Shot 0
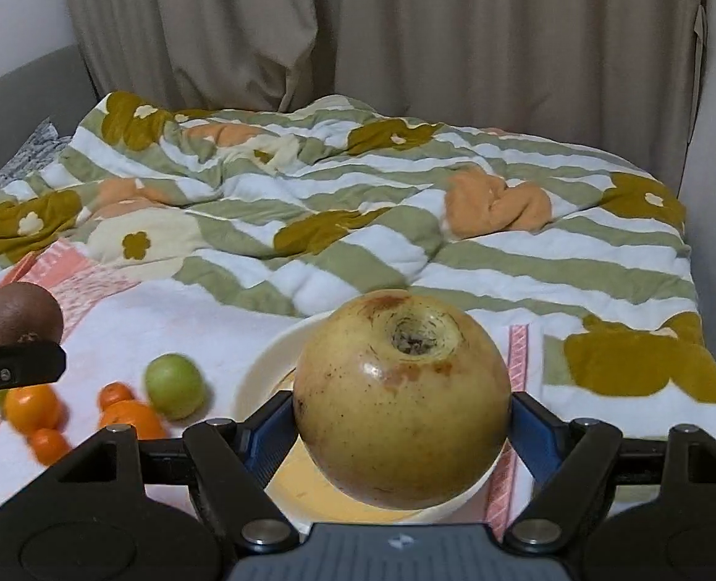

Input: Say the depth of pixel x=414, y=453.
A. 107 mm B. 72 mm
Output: A
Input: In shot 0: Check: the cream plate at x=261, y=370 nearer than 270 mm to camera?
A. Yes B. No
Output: B
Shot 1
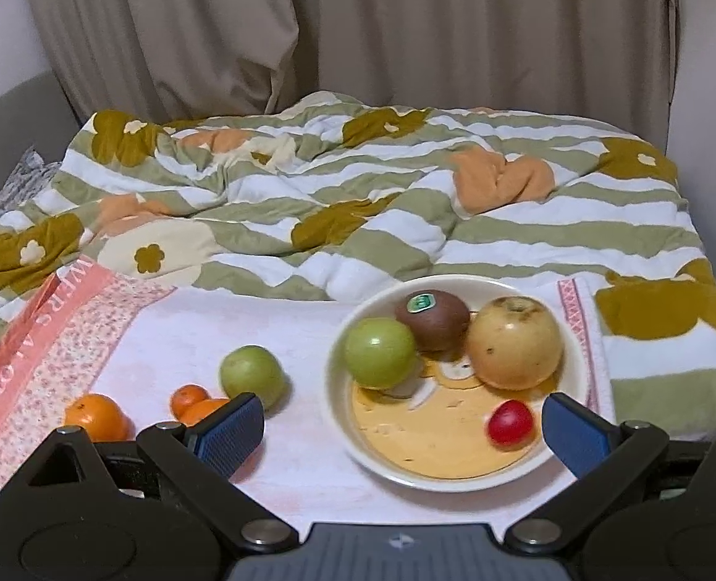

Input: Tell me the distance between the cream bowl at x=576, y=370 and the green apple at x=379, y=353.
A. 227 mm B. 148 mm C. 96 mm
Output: B
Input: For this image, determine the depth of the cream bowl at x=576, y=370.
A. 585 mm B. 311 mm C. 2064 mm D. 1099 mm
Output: B
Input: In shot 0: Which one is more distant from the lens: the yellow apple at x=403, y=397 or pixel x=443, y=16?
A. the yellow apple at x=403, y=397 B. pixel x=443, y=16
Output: B
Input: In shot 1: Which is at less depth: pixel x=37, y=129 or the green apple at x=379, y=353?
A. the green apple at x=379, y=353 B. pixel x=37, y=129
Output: A
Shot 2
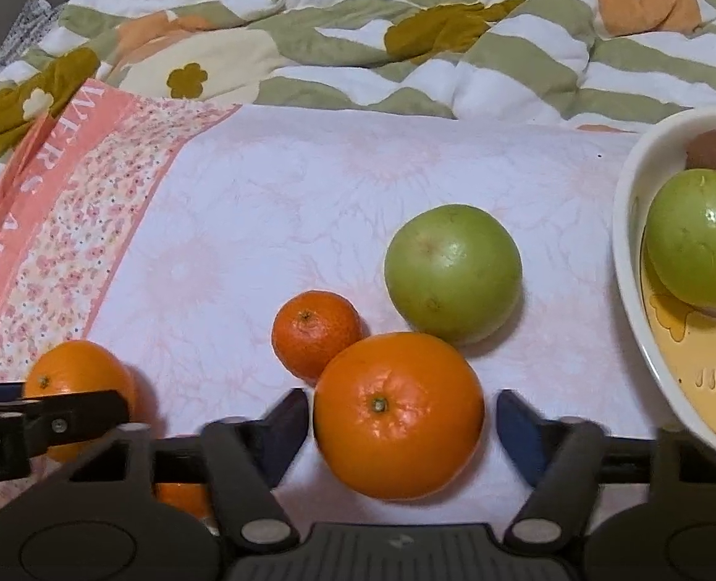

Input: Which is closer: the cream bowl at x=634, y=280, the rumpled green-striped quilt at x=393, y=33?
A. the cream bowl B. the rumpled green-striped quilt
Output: A
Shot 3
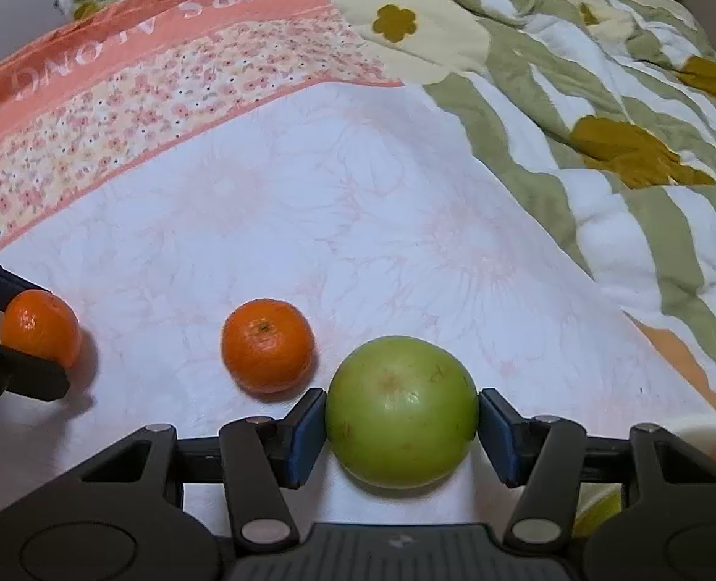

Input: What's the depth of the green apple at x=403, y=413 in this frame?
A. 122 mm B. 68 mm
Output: A
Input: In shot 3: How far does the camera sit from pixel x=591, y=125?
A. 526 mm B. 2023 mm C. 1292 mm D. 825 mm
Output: A
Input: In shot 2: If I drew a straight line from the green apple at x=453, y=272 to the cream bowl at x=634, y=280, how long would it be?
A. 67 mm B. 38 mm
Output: A
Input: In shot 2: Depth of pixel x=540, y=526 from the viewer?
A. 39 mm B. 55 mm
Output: B
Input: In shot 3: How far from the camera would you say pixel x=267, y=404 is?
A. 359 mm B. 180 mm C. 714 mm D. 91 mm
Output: B
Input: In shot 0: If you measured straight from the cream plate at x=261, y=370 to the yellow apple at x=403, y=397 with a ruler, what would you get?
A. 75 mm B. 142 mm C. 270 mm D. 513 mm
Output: C
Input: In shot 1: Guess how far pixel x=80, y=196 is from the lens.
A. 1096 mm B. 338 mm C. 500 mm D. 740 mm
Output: A
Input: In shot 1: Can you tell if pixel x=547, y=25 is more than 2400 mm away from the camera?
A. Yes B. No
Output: B
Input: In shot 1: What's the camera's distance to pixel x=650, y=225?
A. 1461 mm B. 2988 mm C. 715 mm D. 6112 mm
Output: C
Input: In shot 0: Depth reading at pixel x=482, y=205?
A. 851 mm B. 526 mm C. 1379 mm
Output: A
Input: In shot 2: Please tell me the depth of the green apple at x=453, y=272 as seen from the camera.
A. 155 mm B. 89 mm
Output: A
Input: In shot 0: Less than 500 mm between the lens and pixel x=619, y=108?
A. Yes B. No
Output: B
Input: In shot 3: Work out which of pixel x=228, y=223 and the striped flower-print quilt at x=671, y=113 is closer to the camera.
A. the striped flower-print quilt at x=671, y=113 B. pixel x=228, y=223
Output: B
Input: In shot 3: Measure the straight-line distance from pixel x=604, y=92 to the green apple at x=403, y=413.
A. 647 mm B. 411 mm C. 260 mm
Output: A
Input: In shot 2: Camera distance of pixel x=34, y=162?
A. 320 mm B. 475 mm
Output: A
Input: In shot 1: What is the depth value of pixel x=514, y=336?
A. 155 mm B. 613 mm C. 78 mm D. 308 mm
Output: D
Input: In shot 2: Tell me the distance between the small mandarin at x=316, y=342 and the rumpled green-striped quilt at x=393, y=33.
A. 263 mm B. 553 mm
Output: B
